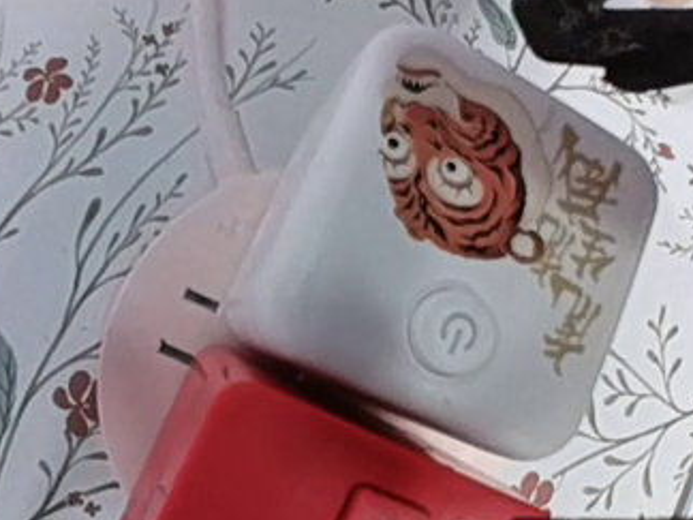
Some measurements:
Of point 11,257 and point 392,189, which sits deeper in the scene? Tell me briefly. Point 11,257 is further.
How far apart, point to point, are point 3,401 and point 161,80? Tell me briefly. 9.7 centimeters or so.
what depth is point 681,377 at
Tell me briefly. Its depth is about 23.3 centimeters.
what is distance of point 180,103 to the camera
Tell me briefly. That's 19.6 centimeters.
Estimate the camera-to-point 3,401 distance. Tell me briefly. Looks like 16.7 centimeters.
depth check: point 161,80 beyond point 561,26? yes
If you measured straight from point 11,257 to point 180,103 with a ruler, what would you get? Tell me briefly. ~6.2 centimeters
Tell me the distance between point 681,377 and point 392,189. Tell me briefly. Somewhere around 17.6 centimeters.
